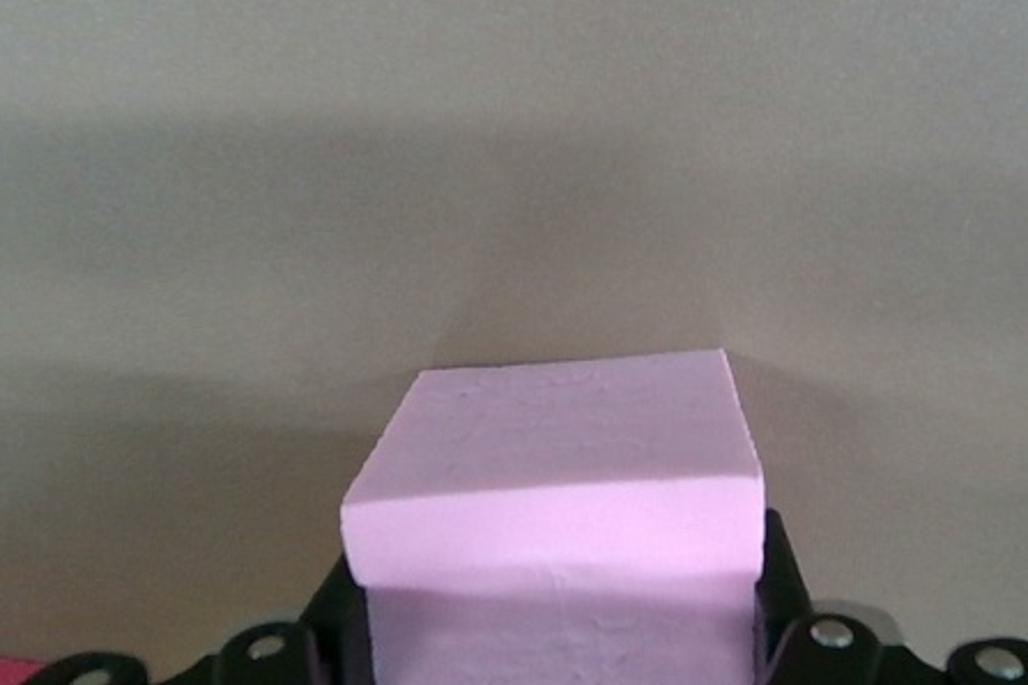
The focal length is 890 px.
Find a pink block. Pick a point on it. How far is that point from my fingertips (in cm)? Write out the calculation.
Where the fingertips would meet: pixel (572, 550), depth ≈ 16.4 cm
Pink block: pixel (550, 522), depth ≈ 12.3 cm
Forward = object depth − fingertip depth = 12.3 − 16.4 = -4.1 cm
Right of the fingertips ≈ 0.0 cm
Down from the fingertips ≈ -1.9 cm
Straight-line distance = √(forward² + right² + down²) = √((-4.1)² + 0.0² + (-1.9)²) = 4.5 cm
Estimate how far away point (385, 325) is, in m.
0.180
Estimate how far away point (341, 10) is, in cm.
16.8
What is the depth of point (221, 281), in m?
0.179
